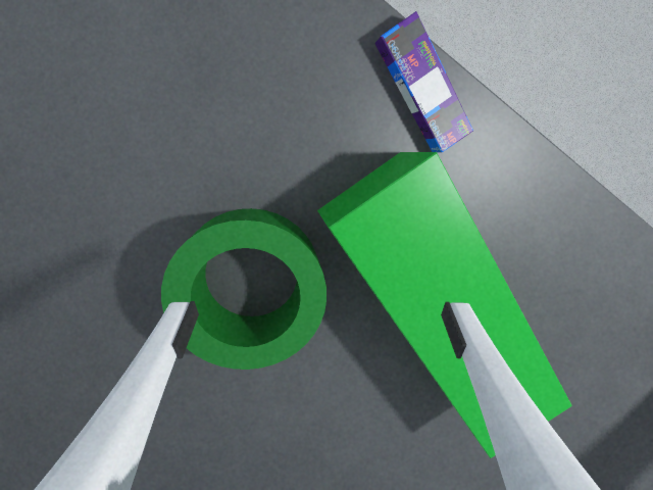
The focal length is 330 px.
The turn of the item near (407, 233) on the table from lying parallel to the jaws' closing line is 55 degrees.
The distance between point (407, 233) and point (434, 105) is 103 millimetres.
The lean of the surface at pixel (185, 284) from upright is 90 degrees.
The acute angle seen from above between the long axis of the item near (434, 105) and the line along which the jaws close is 56 degrees.
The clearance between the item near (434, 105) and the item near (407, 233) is 22 millimetres.
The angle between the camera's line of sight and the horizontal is 73 degrees.
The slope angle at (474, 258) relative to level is 0 degrees.
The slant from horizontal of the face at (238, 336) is 90 degrees.
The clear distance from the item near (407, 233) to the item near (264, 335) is 20 millimetres.
